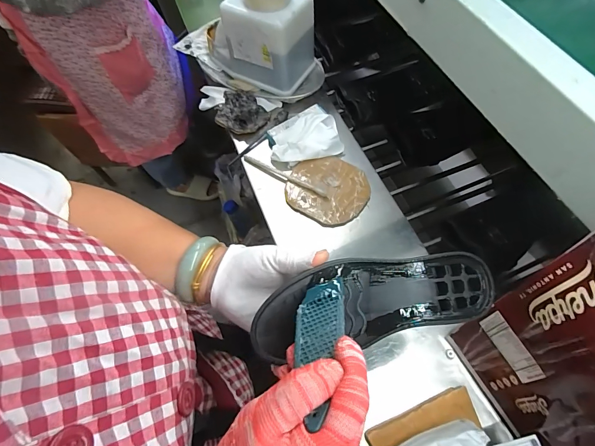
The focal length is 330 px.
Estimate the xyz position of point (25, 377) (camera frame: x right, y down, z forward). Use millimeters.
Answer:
(-147, 84, 190)

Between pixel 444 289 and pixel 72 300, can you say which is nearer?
pixel 72 300

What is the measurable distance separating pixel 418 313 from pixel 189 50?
814mm

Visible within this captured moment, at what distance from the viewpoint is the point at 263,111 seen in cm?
74.6

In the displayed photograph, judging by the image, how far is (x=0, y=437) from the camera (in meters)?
0.175

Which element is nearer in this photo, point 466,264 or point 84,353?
point 84,353

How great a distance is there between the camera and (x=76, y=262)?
0.753ft

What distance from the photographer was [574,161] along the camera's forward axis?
0.966 ft

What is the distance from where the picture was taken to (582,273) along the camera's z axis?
11.22 inches

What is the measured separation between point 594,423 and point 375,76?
706 mm

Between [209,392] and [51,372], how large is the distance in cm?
21.3

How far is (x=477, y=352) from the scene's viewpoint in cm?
44.9

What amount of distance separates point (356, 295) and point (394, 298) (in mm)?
33

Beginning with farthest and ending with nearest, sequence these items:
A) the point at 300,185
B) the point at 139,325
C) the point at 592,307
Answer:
the point at 300,185 > the point at 592,307 > the point at 139,325

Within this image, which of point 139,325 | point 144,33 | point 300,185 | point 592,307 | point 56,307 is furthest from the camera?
point 144,33

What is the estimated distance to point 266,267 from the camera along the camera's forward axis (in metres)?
0.309

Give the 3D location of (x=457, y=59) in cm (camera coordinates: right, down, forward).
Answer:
(19.6, -19.8, 39.4)

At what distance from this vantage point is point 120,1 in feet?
2.760

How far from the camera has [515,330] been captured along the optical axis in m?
0.371

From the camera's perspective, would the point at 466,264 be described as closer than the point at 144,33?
Yes

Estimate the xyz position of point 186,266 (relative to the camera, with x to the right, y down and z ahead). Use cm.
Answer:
(-10.7, 4.2, 33.2)

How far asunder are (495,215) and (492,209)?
0.026 m

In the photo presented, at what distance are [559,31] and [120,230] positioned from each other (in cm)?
50.3
